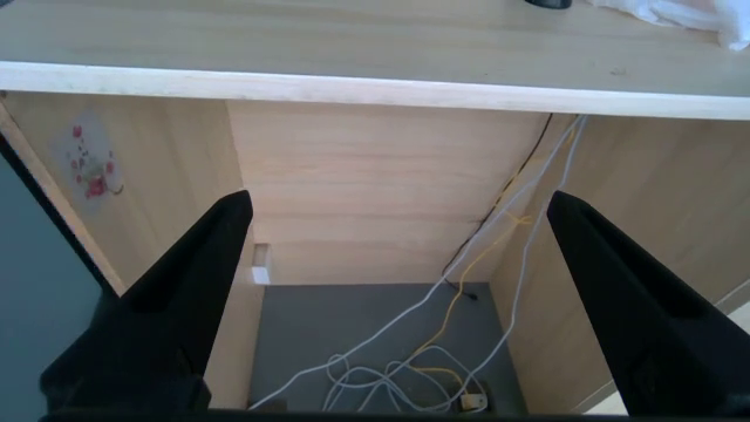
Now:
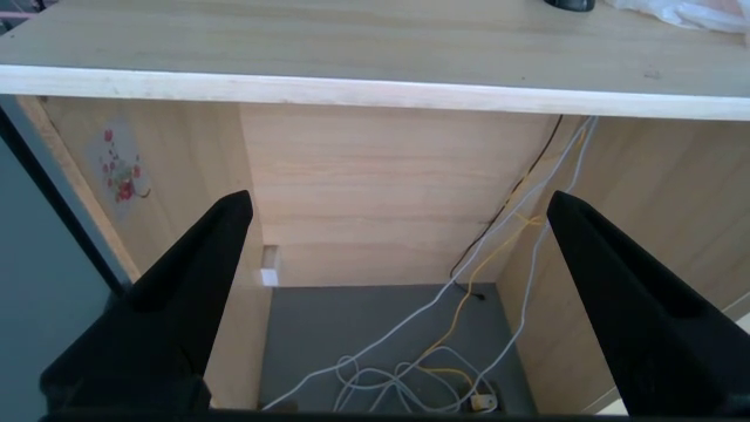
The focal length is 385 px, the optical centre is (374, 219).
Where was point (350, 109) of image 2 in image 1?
[339, 107]
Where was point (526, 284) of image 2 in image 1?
[517, 283]
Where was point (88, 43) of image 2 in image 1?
[42, 36]
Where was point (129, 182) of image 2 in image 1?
[100, 178]
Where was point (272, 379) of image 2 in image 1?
[261, 377]
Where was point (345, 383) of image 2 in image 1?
[334, 382]
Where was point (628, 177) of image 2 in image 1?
[617, 177]
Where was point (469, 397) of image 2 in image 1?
[459, 397]
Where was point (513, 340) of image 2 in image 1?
[504, 340]
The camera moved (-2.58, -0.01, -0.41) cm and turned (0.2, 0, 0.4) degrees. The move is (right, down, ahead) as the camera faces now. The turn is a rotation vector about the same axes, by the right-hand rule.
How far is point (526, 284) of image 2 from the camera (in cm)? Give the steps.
In image 1: (517, 283)
Lens distortion: small
Without the rotation = (517, 283) rotated by (-0.2, 0, -0.4) degrees = (518, 283)
Parallax in x = 518 - 526 = -8 px, too small to triangulate
Estimated depth ≈ 108.0 cm
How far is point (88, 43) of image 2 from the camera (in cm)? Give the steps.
In image 1: (42, 36)
Lens distortion: small
Without the rotation = (42, 36) rotated by (-0.2, 0, -0.4) degrees = (41, 40)
Parallax in x = 41 - 88 = -47 px
Pixels from centre = 41 - 374 = -333 px
Depth = (focal length · move right - pixels from centre · move ahead) / parallax = (385 · (-2.58) - (-333) · (-0.41)) / (-47) = (-993.3 - 136.53) / (-47) = -1129.83 / (-47) = 24.0 cm
